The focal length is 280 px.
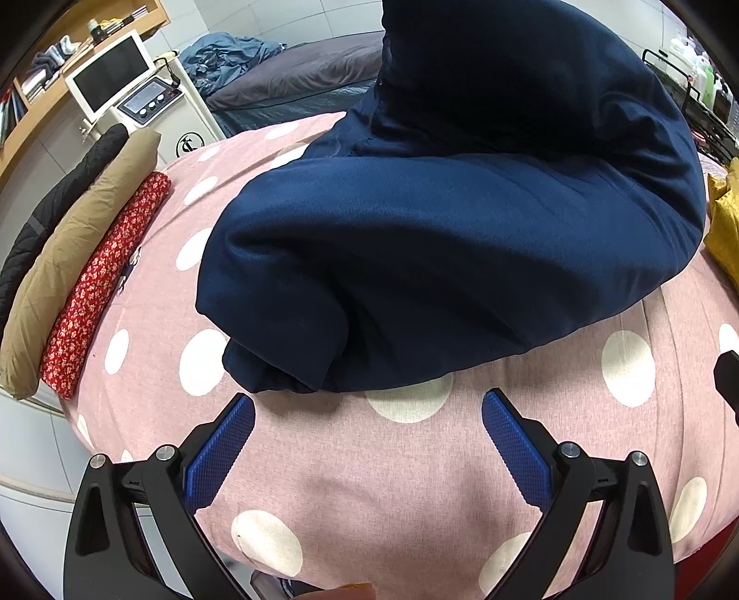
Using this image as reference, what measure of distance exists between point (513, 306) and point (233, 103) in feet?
4.912

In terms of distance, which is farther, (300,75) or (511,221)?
(300,75)

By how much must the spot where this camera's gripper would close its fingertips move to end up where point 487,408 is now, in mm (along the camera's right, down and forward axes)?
(49, 6, -24)

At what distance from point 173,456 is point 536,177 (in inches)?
6.68

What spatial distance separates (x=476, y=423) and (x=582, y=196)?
0.142 m

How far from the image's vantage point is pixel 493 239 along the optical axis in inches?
3.45

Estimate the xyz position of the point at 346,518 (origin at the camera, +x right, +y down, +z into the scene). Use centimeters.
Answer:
(-1.5, 13.7, 15.1)

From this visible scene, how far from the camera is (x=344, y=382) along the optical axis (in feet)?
0.564

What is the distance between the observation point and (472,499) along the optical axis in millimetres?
139

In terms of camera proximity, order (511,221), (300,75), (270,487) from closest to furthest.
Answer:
(511,221) < (270,487) < (300,75)

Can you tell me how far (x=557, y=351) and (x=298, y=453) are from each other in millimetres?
196

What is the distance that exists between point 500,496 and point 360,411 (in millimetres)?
109

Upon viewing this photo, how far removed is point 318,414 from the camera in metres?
0.189

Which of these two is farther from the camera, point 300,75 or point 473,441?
point 300,75

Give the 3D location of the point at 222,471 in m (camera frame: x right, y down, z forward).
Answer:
(-0.051, 0.056, 0.078)

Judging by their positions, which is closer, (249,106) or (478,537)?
(478,537)

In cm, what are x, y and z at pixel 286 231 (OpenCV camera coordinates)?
(-3.0, -2.9, 9.9)

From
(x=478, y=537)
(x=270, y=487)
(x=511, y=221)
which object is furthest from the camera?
(x=270, y=487)

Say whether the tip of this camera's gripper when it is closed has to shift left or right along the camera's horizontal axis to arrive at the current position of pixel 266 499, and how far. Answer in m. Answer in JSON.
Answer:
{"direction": "left", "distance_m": 0.076}

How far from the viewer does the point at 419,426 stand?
17.0 centimetres

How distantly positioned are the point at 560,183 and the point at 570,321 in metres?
0.062

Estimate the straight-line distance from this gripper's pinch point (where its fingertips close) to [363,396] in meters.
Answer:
0.060

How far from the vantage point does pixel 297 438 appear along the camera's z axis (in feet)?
0.605

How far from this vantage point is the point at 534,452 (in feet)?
0.225

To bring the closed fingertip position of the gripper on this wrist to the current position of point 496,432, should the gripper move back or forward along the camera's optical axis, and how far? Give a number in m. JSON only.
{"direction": "back", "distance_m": 0.033}

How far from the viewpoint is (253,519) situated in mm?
159

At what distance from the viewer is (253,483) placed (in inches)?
6.91
